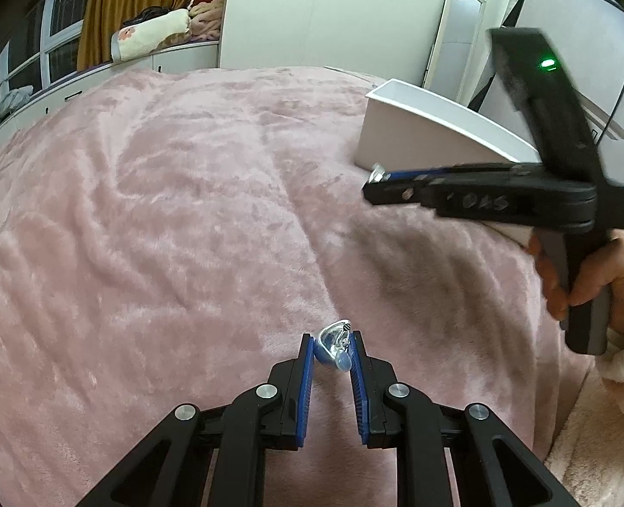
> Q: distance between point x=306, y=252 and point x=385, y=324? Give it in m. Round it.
0.08
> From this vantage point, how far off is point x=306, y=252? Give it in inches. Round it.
8
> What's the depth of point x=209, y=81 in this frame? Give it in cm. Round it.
44
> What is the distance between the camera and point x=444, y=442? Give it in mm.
58
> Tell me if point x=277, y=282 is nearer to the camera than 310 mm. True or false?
True
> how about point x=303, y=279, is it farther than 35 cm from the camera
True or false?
False
